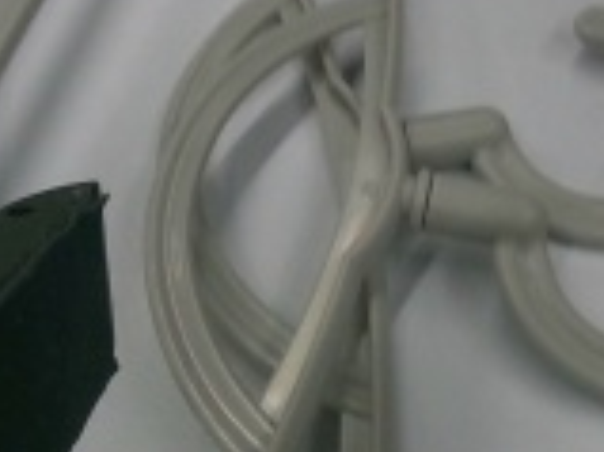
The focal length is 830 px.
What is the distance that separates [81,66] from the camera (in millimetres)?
235

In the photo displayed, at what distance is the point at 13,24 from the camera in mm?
244

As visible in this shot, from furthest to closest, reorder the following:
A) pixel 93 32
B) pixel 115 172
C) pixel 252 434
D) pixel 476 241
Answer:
pixel 93 32
pixel 115 172
pixel 476 241
pixel 252 434

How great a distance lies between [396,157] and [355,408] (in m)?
0.06

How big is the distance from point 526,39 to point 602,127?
0.03 metres

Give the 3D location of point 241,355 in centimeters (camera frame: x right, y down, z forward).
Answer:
(-1.3, 2.8, 18.3)

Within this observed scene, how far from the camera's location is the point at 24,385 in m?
0.08

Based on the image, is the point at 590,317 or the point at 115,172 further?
the point at 115,172

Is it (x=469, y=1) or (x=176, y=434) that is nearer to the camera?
(x=176, y=434)

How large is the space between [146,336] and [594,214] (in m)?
0.10

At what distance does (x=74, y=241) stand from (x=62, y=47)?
0.544 ft

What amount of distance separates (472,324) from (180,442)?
0.07 meters

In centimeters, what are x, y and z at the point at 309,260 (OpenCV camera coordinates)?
(0.2, 0.8, 19.1)

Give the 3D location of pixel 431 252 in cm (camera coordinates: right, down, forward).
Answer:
(2.9, 0.6, 18.7)

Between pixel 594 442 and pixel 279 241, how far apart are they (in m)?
0.08

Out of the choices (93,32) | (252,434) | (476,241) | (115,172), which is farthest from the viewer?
(93,32)

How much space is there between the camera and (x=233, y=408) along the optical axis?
0.17 meters

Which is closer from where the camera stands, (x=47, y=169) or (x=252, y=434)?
(x=252, y=434)

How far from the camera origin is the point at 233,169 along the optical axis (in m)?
0.21

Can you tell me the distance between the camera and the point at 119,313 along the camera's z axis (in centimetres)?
19.3

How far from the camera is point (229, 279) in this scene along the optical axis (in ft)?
0.62

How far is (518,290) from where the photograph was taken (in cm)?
17.7

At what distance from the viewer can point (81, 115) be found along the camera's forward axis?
8.88 inches
